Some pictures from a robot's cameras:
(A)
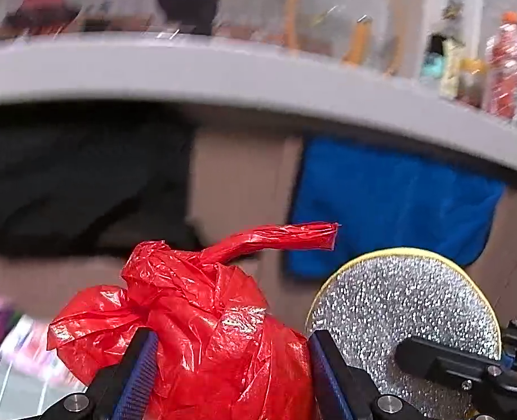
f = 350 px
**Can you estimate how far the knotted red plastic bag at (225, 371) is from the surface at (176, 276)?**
4 centimetres

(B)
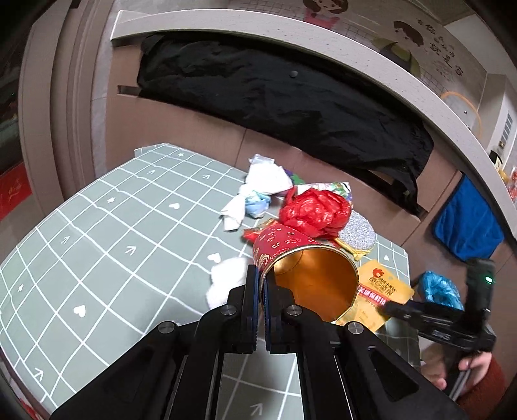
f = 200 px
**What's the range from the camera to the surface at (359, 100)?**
27 centimetres

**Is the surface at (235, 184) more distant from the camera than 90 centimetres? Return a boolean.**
False

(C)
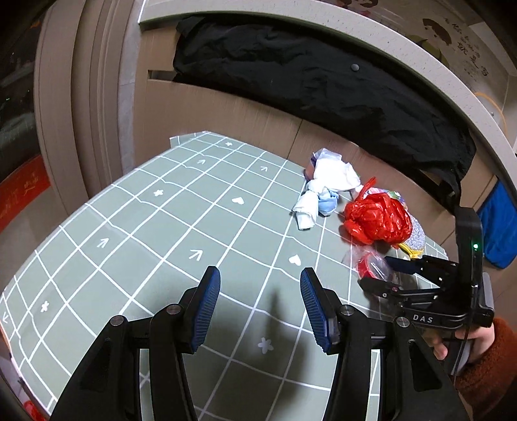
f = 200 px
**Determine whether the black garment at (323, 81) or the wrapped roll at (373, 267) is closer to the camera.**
The wrapped roll

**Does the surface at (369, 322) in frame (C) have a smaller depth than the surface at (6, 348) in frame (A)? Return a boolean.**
True

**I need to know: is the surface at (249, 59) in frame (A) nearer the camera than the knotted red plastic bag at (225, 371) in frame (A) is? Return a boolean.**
False

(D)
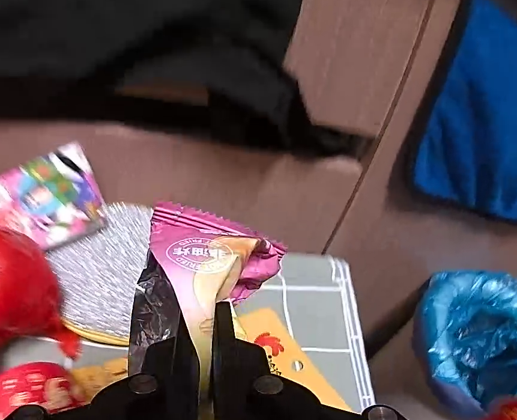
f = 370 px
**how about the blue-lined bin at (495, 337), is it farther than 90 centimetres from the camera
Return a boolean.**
False

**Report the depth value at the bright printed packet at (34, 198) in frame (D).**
20 centimetres

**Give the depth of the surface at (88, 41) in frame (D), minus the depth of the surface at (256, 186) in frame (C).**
-11 centimetres

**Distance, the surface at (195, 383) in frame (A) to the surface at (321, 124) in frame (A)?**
30 centimetres

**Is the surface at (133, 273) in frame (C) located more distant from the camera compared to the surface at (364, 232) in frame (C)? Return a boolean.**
False

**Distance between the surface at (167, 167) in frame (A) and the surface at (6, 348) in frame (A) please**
27 centimetres

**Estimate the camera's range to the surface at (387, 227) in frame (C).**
23 centimetres

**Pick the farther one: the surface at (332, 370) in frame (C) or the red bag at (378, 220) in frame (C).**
The red bag at (378, 220) in frame (C)

